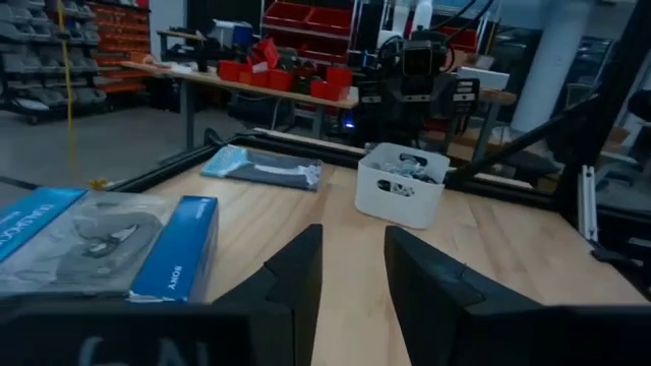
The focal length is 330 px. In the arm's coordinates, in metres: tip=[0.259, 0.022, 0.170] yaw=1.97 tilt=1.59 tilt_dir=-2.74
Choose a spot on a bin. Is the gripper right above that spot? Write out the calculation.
Bin: pixel (401, 185)
Where the gripper would land: below the picture
Offset right in the picture ≈ 0.118 m
Offset up in the picture ≈ 0.378 m
Picture right, in the arm's axes = (cos(yaw), sin(yaw)) = (cos(1.97), sin(1.97)) = (-0.389, 0.921)
Picture up, in the arm's axes = (-sin(yaw), cos(yaw)) = (-0.921, -0.389)
Move = offset right × picture right + offset up × picture up = 0.118 × (-0.389, 0.921) + 0.378 × (-0.921, -0.389) = (-0.394, -0.038) m
Target = tip + move = (0.259, 0.022) + (-0.394, -0.038) = (-0.135, -0.016) m
Distance to move = √((-0.394)² + (-0.038)²) = 0.396 m
Lined up (within 0.02 m)? 0.396 ≥ 0.02, so no
